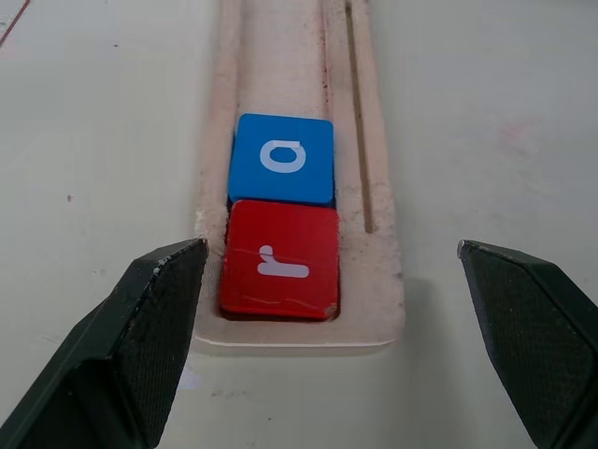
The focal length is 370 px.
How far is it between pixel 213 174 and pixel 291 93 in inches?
1.77

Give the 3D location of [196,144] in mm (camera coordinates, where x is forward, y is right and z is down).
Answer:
(139, -39, -31)

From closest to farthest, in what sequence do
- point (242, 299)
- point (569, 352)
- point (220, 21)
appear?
point (569, 352) < point (242, 299) < point (220, 21)

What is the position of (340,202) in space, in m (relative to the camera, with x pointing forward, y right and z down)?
(0.117, 0.013, -0.008)

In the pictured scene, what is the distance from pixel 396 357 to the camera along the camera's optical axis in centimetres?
11.2

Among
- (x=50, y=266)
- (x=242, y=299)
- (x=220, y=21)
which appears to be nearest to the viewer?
(x=242, y=299)

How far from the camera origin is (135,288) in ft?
0.222

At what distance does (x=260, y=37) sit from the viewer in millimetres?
146

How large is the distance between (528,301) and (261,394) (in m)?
0.073

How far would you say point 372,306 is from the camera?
0.103 m

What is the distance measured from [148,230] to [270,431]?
0.245 feet

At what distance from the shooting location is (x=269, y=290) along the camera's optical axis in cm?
9.7

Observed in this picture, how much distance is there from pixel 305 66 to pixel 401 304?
95 millimetres

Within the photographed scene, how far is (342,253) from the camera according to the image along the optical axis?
4.31 inches

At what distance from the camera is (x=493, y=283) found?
0.086 m

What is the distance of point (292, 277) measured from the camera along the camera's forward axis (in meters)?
0.099

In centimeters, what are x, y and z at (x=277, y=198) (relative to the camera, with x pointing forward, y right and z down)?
(10.7, -0.6, -0.8)

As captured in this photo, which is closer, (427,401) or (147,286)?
(147,286)

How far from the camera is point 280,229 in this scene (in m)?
0.104

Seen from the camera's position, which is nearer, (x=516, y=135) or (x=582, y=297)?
(x=582, y=297)

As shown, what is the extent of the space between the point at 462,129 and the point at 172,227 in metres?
0.119

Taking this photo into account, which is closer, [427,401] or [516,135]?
[427,401]

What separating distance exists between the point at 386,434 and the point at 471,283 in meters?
0.049
